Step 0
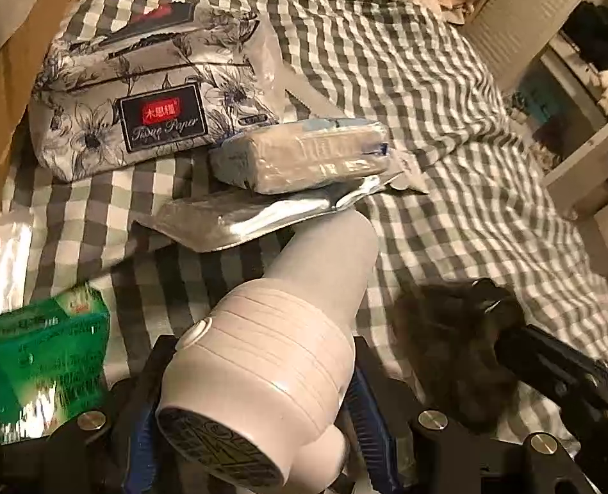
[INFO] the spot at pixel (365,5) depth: 33.6 cm
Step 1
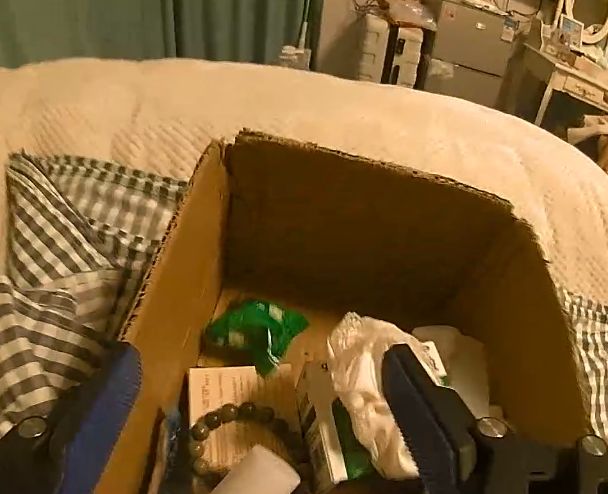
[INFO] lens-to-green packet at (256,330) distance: 26.8 cm
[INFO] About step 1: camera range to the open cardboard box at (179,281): 20.4 cm
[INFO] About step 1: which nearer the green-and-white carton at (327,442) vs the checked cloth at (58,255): The green-and-white carton
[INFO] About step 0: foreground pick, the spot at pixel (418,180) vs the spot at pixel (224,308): The spot at pixel (224,308)
